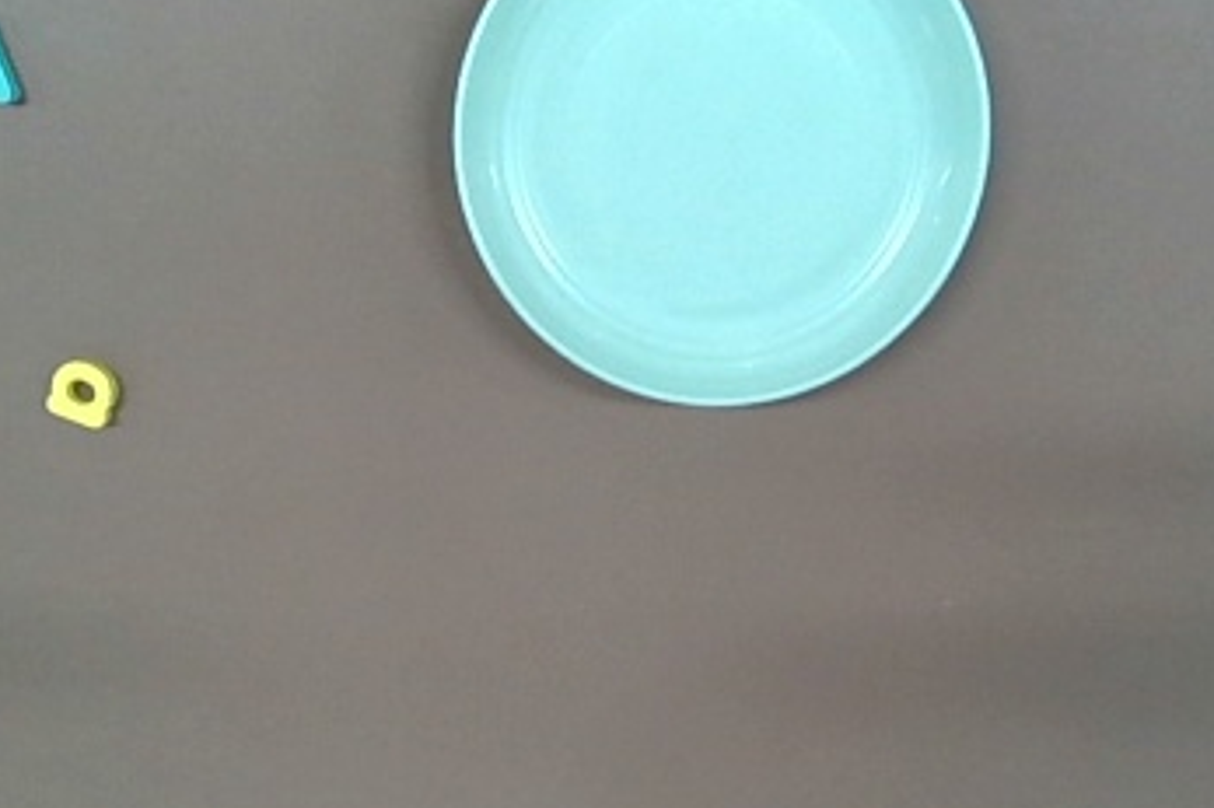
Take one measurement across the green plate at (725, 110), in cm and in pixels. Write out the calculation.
Physical span ≈ 19.7 cm
Opposite edges: (456, 131), (988, 131)
Span in the image = 988 - 456 = 532 px
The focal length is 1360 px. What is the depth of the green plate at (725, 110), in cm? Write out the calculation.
Distance from the camera = focal length * physical span / span in the image = 1360 * 19.7 / 532 = 50.4 cm
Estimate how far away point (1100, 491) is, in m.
0.565
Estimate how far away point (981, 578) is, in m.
0.575
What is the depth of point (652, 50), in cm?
51.3
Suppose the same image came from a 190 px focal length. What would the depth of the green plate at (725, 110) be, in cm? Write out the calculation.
Distance from the camera = focal length * physical span / span in the image = 190 * 19.7 / 532 = 7.0 cm
